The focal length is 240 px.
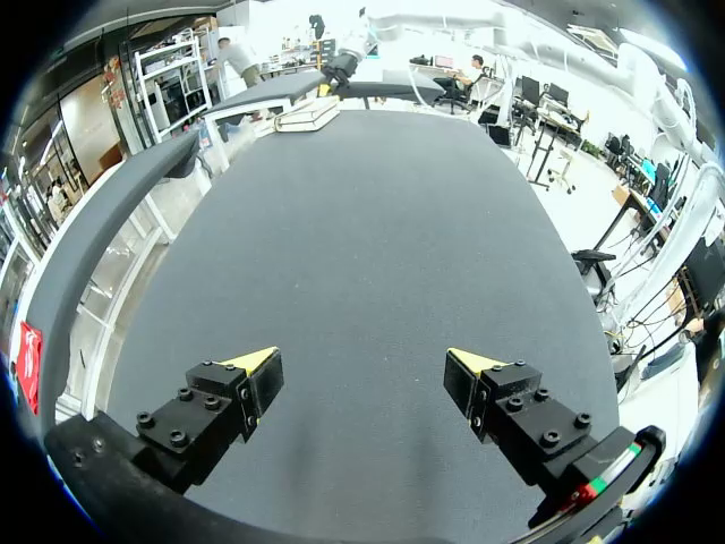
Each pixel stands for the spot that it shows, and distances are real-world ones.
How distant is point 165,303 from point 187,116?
3880mm

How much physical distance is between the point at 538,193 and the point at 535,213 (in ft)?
6.676

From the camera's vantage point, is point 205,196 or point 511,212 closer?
point 511,212

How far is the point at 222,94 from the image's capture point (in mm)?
2973

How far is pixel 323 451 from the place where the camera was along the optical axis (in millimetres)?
167

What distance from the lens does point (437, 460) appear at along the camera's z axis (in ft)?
0.516

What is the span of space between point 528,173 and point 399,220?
224.9 centimetres

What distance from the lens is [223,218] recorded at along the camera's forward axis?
363mm

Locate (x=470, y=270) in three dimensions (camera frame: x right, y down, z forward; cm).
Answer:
(13.9, 0.0, 28.6)

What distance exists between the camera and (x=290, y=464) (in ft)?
0.514

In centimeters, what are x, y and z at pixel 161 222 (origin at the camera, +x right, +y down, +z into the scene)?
(-142.9, -33.7, 123.9)

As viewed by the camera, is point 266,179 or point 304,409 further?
point 266,179

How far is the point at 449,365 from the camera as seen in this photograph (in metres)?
0.104

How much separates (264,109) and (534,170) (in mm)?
2511

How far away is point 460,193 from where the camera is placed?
1.280 feet

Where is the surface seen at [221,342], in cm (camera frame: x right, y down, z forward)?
(-15.9, 8.2, 22.9)

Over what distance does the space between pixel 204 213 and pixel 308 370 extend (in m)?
0.359

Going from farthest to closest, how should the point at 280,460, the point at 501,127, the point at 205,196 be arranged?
1. the point at 501,127
2. the point at 205,196
3. the point at 280,460

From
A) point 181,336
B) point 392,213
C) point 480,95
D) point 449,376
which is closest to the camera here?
point 449,376

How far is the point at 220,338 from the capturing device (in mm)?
233

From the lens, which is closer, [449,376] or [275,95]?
[449,376]

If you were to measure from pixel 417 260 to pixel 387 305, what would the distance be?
76 mm

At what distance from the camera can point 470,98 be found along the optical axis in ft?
10.167
